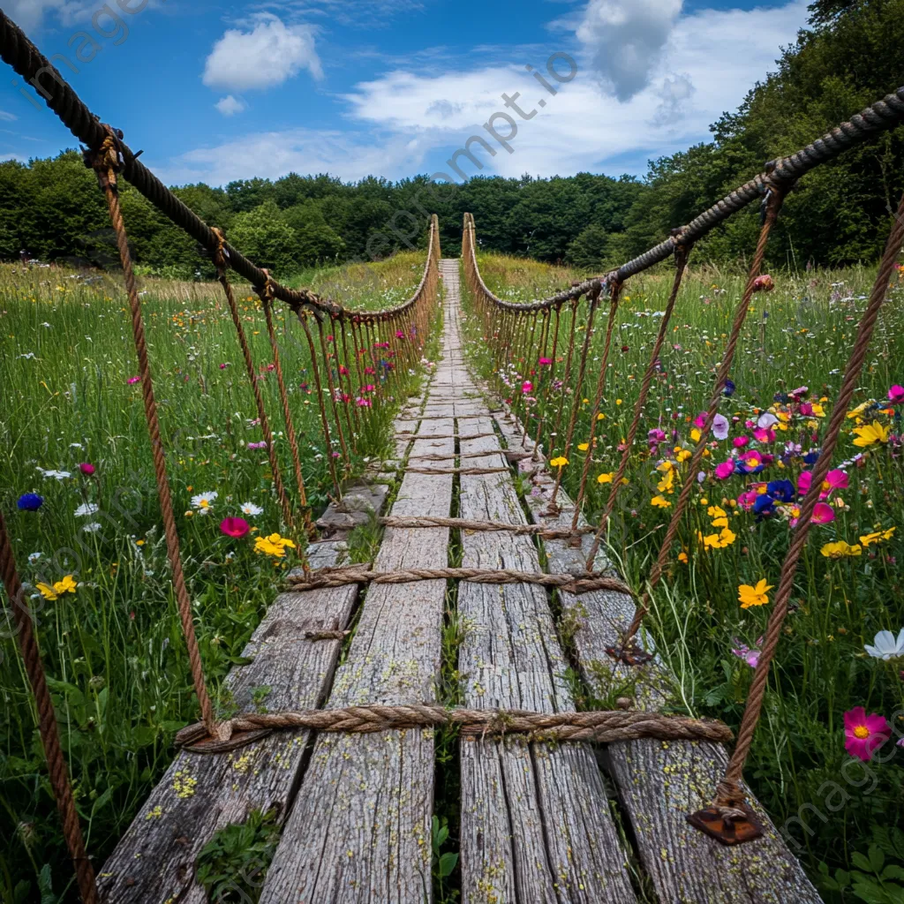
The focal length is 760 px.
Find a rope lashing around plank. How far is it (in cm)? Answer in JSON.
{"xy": [474, 726], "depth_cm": 141.8}
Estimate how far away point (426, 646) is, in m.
1.695
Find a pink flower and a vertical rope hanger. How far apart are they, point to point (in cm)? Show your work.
Pink flower: pixel (864, 732), depth ≈ 110.7 cm
Vertical rope hanger: pixel (184, 605), depth ≈ 129.9 cm
Gap across the image ≈ 107.0 cm
Depth gap = 129.9 - 110.7 = 19.2 cm
Straight-line distance = √(gap across the image² + depth gap²) = √(107.0² + 19.2²) = 108.7 cm
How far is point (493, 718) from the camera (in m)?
1.415
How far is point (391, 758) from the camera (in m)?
1.342
